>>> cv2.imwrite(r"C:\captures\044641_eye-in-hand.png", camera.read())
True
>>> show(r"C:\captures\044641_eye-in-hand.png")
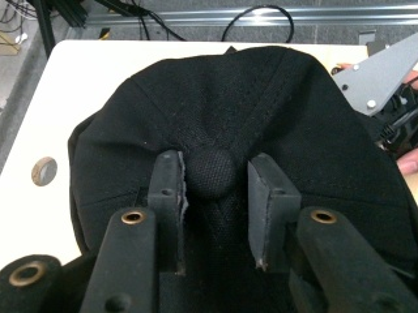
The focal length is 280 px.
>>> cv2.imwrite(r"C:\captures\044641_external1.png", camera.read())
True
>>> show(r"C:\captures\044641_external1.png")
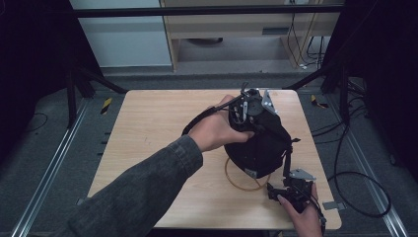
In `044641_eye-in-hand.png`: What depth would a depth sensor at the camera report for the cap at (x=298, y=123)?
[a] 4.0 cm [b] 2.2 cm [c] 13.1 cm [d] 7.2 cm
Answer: c
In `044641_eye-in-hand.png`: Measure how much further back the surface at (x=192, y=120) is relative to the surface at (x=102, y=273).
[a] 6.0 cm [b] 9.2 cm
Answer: a
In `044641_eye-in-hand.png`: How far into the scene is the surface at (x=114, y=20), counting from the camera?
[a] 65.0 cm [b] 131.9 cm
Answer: b
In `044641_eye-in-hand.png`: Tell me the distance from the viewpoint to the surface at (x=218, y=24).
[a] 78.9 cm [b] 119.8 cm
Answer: b
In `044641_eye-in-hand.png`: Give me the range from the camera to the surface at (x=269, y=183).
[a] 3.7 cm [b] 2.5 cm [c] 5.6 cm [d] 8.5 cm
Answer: d
